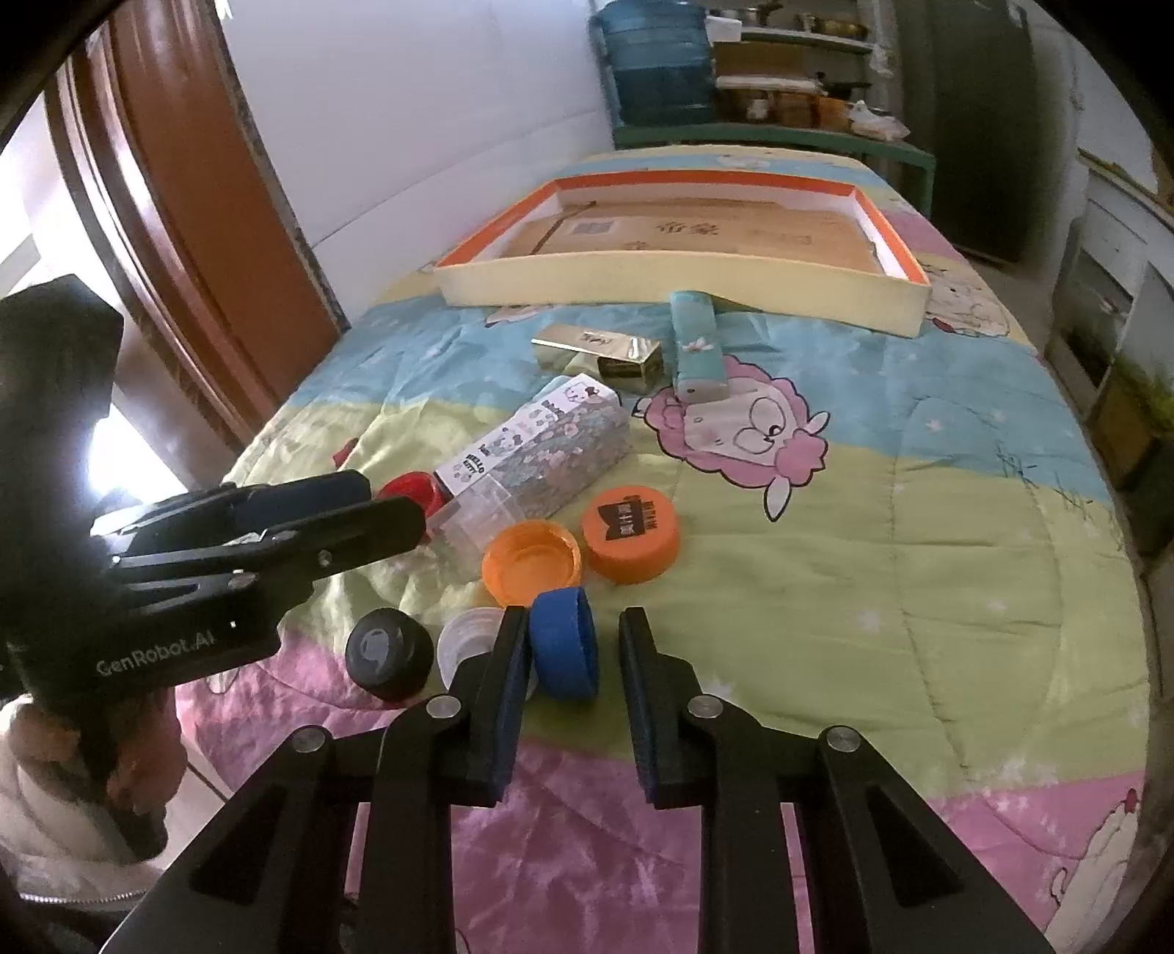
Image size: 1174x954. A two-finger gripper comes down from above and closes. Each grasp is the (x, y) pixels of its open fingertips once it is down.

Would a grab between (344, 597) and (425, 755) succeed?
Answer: Yes

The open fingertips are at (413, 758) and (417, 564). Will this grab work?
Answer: No

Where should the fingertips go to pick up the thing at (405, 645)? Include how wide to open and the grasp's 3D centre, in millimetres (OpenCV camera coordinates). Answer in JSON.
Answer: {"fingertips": [[351, 721], [441, 595]], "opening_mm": 53, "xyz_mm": [-60, 51, 132]}

